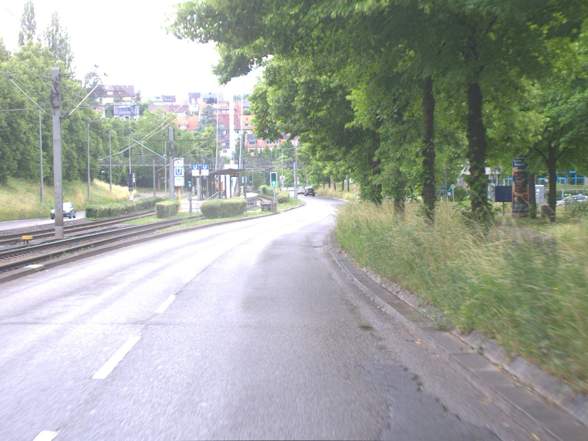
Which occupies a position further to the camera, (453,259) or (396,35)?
(396,35)

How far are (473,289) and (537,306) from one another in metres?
2.31

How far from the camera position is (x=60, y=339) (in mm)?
13957

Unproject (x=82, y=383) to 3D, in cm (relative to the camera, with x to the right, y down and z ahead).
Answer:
(-178, 137, 1060)

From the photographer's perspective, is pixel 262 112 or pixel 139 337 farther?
pixel 262 112

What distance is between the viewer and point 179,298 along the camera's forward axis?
19503 mm

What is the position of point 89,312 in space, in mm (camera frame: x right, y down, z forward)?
(-2832, 1264, 17402)

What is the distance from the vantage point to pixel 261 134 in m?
53.9

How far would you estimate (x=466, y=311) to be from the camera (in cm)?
1387

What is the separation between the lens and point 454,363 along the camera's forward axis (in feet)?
40.0

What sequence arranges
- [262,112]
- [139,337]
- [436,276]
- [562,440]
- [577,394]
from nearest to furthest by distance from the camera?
[562,440] < [577,394] < [139,337] < [436,276] < [262,112]

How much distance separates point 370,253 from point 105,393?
18.9 m

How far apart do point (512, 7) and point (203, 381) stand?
8079mm

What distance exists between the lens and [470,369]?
444 inches

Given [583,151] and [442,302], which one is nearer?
[442,302]

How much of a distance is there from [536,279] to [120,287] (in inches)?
507

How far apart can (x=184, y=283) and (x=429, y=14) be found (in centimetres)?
774

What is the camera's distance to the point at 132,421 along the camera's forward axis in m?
8.83

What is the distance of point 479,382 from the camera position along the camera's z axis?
1074cm

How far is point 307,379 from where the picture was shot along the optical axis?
1115cm

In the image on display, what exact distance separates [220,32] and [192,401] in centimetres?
1027

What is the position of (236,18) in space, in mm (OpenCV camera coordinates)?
(-833, -2919, 18327)

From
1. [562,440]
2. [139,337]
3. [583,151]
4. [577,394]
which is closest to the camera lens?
[562,440]
